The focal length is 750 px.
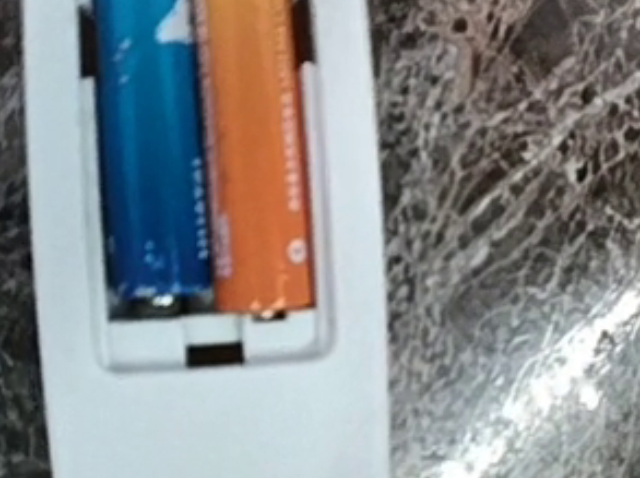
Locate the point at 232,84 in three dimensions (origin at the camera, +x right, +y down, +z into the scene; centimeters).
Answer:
(-0.9, -1.6, 7.5)

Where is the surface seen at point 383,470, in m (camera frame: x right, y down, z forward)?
(0.007, 0.024, 0.076)

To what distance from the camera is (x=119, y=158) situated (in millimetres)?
73

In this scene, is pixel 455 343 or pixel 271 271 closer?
pixel 271 271

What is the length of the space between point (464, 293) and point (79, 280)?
0.051 metres

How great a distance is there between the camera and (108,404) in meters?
0.071

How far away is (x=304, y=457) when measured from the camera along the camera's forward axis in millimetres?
74

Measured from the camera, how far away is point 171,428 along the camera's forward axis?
7.2 cm

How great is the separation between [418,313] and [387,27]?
1.49 inches

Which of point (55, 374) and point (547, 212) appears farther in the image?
point (547, 212)

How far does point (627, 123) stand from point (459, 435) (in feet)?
0.168

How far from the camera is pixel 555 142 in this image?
10.2cm

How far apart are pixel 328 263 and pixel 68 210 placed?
0.027 m

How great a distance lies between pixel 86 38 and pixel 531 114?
0.060m

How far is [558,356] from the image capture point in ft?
0.335

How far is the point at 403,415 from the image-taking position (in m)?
0.098

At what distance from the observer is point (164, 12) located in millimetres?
74

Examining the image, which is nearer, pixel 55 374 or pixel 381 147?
pixel 55 374

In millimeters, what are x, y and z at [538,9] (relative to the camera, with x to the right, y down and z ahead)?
(32, -33, 102)

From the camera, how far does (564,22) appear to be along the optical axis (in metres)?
0.102
